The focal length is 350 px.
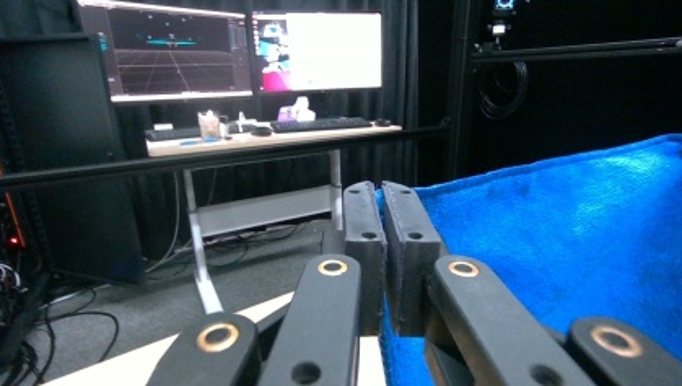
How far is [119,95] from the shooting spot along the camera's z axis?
1.332m

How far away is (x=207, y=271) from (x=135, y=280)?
1.319 ft

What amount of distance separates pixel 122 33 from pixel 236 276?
116.7 cm

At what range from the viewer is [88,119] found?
4.350ft

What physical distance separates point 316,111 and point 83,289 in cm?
143.0

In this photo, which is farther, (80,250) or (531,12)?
(80,250)

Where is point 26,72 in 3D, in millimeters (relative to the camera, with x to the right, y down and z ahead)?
(-1226, -470, 1374)

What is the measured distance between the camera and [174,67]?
1431 mm

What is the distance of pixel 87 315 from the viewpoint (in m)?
1.527

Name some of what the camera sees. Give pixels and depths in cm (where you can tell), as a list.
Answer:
- keyboard [323, 124]: 153.0 cm
- blue cloth [567, 233]

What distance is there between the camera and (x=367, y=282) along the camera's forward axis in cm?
8.0

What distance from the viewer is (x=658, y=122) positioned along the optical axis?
40.81 inches

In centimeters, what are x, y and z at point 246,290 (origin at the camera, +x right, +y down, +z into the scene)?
(-44.9, 46.6, 168.3)

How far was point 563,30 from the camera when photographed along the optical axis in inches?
47.99

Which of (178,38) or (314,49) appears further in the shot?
(314,49)

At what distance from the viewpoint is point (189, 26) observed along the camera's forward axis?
1.435m

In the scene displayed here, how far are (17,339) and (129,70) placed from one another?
105.2 centimetres

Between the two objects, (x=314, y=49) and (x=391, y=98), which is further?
(x=391, y=98)
